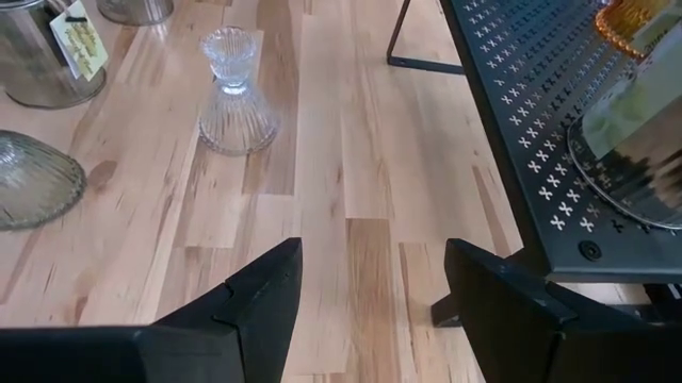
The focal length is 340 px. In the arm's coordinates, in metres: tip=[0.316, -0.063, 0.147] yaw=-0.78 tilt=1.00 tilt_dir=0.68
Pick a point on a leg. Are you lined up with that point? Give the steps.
Leg: at (399, 62)
Going straight down, the gripper lands at: (321, 352)
Error right in the image ~ 0.080 m
Error up in the image ~ 0.333 m
Image right, in the arm's axes = (cos(yaw), sin(yaw)) = (cos(-0.78), sin(-0.78)) = (0.711, -0.703)
Image up, in the arm's axes = (-sin(yaw), cos(yaw)) = (0.703, 0.711)
Move = error right * image right + error up * image up = 0.080 * (0.711, -0.703) + 0.333 * (0.703, 0.711) = (0.291, 0.181) m
New position = tip + move = (0.316, -0.063) + (0.291, 0.181) = (0.607, 0.118) m
Length of the move = sqrt(0.291**2 + 0.181**2) = 0.343 m
Lined up (within 0.02 m)? 0.343 >= 0.02, so no
